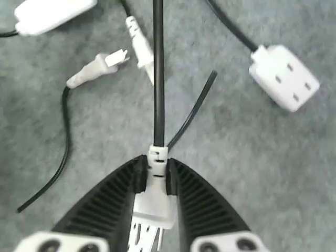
From the viewpoint of this photo, pixel (x=320, y=123) is 0.22 m away.
The distance separating pixel (x=320, y=123) and the white outlet socket at (x=284, y=77) is roughly 0.07 m.
Measured from the camera, pixel (x=85, y=166) is 0.21 m away.
From the viewpoint of this photo, pixel (x=120, y=225) is 0.08 m away.
Measured from the camera, pixel (x=319, y=66) is 0.20 m away.
